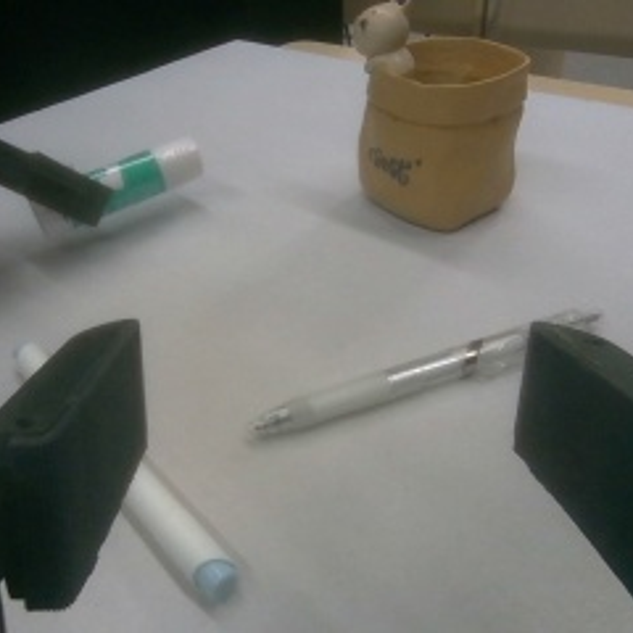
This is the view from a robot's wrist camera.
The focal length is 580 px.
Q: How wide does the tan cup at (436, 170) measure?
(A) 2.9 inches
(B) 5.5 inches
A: A
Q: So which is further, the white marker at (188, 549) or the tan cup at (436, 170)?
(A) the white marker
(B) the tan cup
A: B
